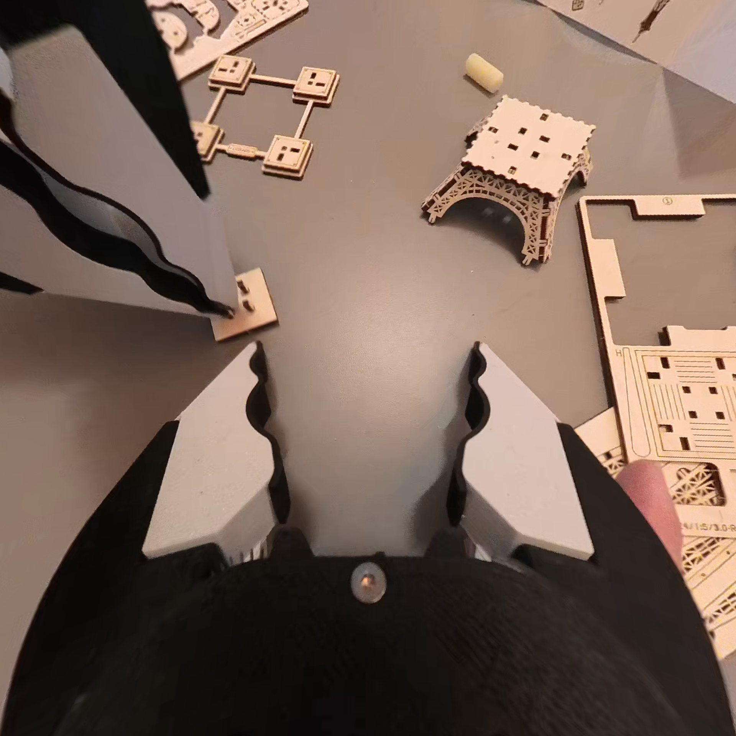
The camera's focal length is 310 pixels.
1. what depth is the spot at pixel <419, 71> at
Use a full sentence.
The range from the camera to the spot at pixel <419, 71> is 7.9in.
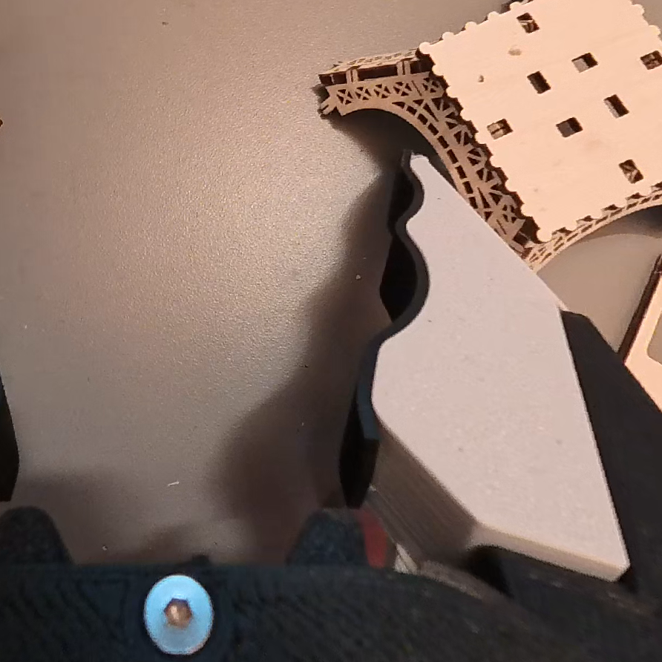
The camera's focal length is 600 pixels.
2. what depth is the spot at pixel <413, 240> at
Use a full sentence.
The range from the camera to the spot at pixel <413, 240> is 4.1in.
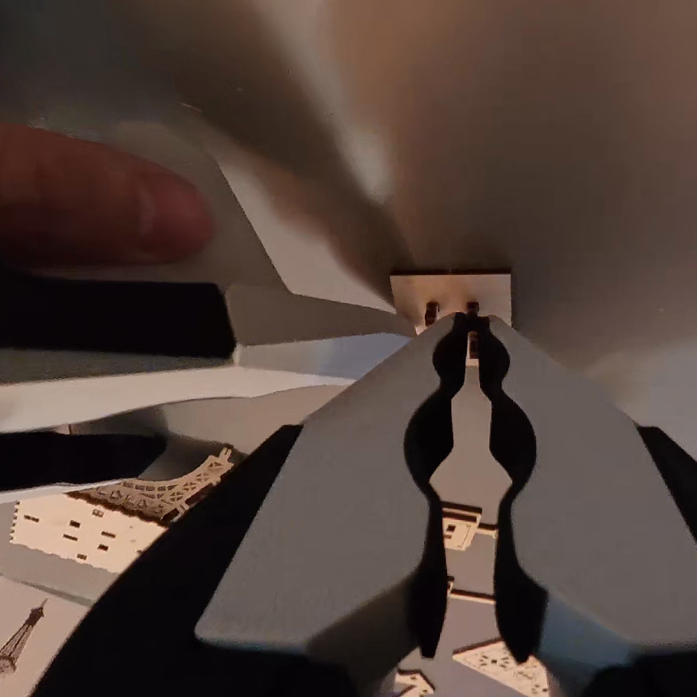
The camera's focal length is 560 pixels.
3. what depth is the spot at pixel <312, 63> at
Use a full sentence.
The range from the camera to the spot at pixel <312, 63> is 4.9in.
